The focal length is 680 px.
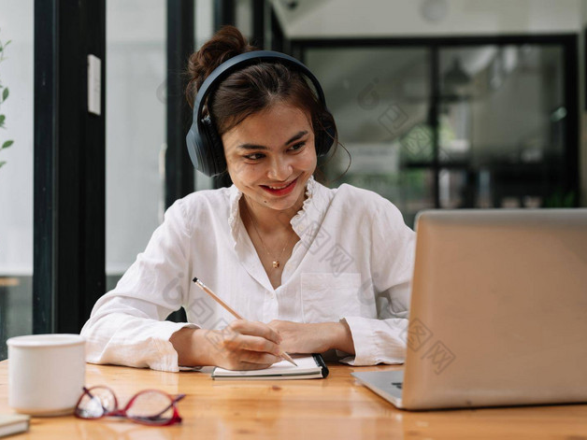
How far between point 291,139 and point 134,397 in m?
0.74

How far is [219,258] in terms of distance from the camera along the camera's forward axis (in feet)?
5.32

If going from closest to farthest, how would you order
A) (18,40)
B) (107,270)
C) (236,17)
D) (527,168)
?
1. (18,40)
2. (107,270)
3. (236,17)
4. (527,168)

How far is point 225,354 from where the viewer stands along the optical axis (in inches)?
45.2

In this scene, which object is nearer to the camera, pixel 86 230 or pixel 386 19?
pixel 86 230

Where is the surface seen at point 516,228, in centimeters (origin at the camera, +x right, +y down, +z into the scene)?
(27, 1, 83)

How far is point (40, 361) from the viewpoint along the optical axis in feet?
2.78

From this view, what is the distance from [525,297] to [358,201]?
0.83m

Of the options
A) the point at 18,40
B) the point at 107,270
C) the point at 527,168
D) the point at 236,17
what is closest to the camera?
the point at 18,40

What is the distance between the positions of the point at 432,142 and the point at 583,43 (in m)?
1.60

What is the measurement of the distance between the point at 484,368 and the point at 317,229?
0.80 m

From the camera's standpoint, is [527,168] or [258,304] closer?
[258,304]

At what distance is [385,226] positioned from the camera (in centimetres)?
160

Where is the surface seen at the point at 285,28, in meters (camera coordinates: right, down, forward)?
(-0.07, -1.77, 6.24)

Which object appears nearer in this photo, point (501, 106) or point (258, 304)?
point (258, 304)

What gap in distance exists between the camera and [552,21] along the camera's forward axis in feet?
19.9

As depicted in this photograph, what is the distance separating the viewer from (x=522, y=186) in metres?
5.97

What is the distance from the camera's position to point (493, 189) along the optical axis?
5.97 m

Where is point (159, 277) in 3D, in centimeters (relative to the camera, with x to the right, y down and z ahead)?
(-30, 13, 151)

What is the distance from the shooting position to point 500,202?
235 inches

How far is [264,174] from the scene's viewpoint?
1.47 metres

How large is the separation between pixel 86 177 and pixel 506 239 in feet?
3.80
